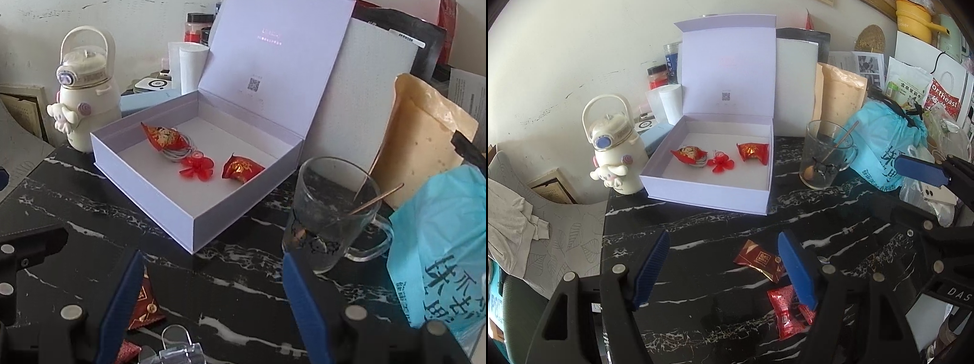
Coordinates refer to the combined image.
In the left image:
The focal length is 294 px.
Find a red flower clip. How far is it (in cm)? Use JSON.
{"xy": [197, 169], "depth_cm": 42.2}
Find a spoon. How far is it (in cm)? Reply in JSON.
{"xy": [379, 197], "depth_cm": 24.9}
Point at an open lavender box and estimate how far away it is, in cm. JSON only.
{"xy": [147, 200], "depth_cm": 34.5}
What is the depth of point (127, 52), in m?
0.717
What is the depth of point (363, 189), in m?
0.278
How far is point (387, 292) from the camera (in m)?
0.286
